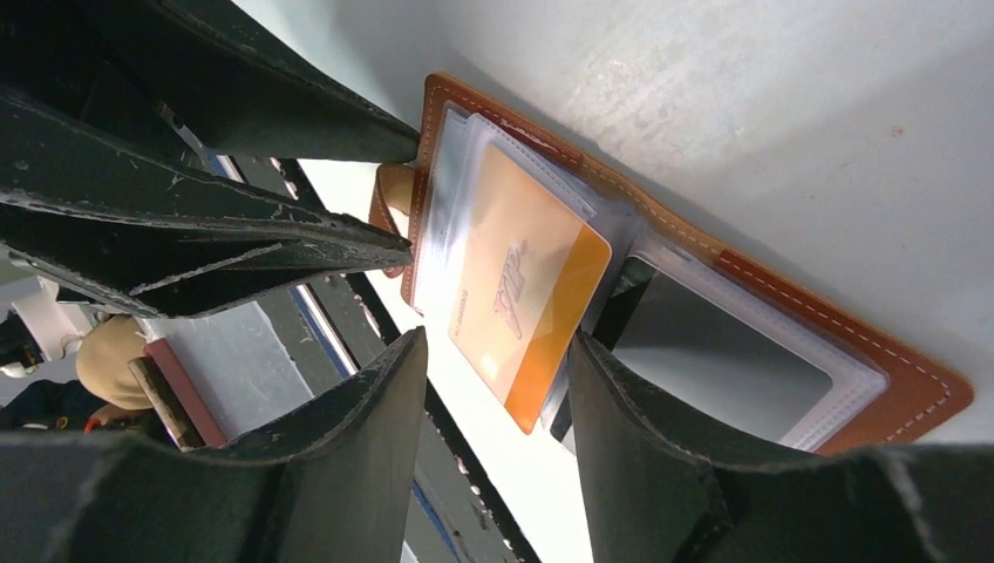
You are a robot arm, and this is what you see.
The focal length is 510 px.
sideways move to the strap located at 395,176	3.6cm left
end effector tip to the orange credit card distance	2.6cm
the strap located at 395,176 camera depth	18.2cm
